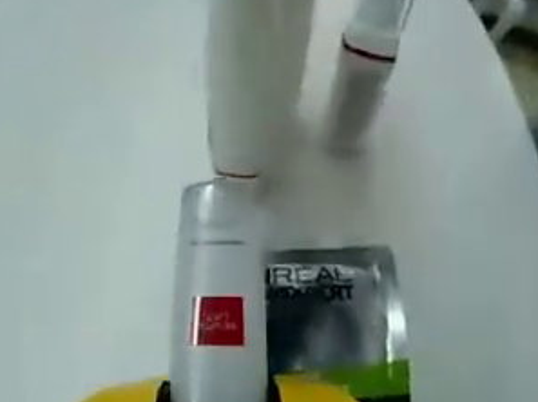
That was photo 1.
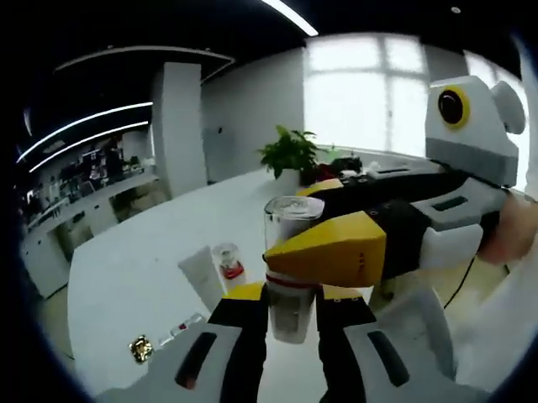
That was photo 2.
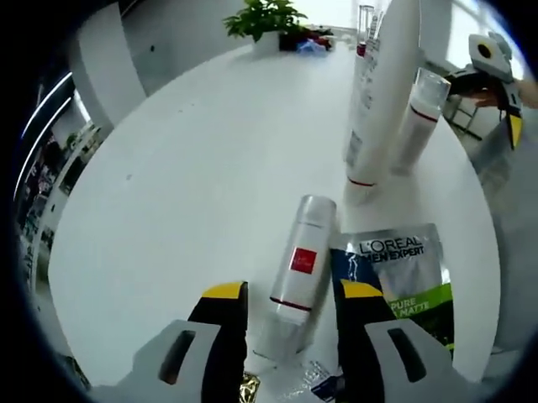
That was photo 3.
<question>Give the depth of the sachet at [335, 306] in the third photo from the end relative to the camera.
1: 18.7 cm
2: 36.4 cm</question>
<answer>1</answer>
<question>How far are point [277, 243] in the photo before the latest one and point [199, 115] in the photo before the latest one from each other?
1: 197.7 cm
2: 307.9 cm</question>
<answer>2</answer>
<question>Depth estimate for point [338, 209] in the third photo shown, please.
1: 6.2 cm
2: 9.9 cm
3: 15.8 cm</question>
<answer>3</answer>
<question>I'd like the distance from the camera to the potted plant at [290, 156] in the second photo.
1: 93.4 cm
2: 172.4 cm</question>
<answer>1</answer>
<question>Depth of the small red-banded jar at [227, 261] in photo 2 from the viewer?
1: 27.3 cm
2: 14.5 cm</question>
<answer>1</answer>
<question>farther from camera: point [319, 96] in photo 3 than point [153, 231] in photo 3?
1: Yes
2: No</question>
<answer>1</answer>
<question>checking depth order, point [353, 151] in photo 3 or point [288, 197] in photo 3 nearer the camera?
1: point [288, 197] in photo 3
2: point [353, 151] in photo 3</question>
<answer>2</answer>
